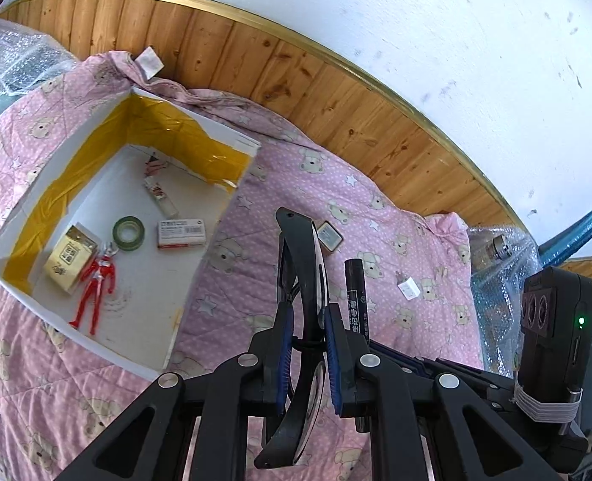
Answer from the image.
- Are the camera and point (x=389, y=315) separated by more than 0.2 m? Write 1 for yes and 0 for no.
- 1
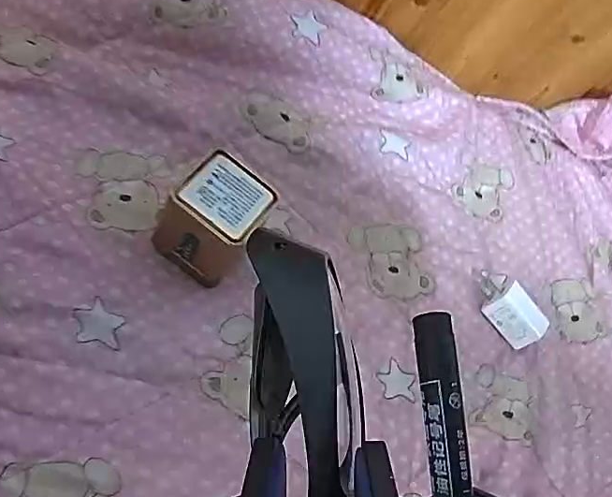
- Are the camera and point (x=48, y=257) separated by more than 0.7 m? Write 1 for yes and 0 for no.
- 0
